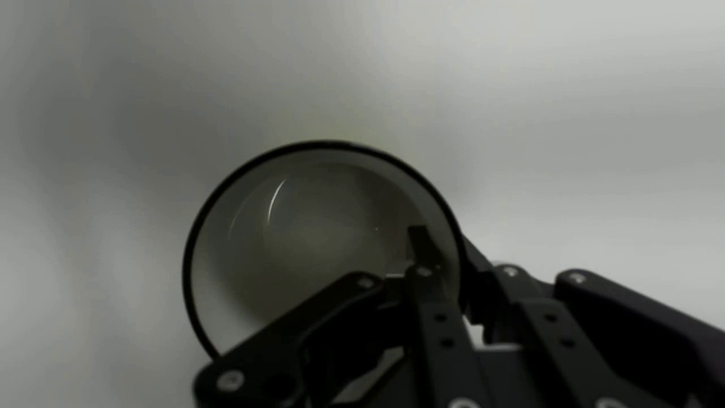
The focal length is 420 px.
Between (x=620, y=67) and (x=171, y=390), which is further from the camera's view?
(x=171, y=390)

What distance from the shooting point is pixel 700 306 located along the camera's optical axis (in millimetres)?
237

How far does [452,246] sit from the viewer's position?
5.97 inches

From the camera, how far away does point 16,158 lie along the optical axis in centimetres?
19.7

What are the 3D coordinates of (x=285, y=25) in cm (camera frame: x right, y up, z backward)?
(-3.6, 8.3, -19.1)

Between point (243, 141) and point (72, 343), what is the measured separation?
0.142 meters

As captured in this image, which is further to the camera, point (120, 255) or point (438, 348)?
point (120, 255)

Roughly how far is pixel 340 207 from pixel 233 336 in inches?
2.95

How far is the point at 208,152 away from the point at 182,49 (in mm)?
48

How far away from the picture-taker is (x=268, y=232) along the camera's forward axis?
20.0 cm

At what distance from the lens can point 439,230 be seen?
0.521 feet

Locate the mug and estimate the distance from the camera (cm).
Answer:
(317, 226), 20.4 cm

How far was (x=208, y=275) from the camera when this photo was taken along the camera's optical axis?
0.539 feet

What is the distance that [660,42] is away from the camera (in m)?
0.204

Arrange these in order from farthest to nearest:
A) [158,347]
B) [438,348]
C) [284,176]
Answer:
[158,347] → [284,176] → [438,348]

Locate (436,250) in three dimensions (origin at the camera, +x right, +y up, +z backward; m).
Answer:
(0.026, -0.016, -0.148)

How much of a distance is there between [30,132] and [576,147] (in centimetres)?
26.5

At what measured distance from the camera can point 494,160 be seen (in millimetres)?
212
